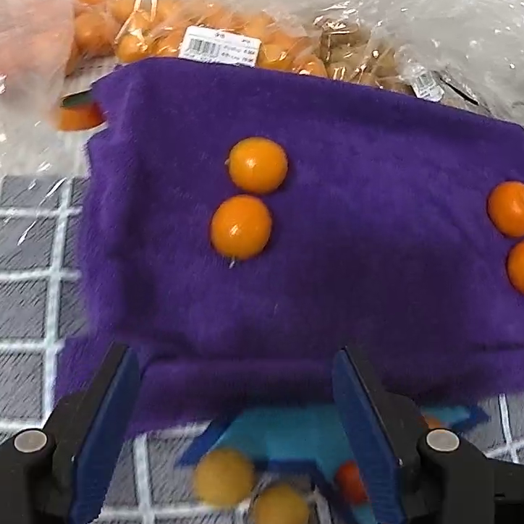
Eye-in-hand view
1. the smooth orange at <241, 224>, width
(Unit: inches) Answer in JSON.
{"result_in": 1.2}
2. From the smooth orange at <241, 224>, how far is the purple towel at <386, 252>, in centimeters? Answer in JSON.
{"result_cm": 10.0}
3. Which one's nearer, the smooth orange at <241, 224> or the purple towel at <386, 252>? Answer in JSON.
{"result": "smooth orange"}
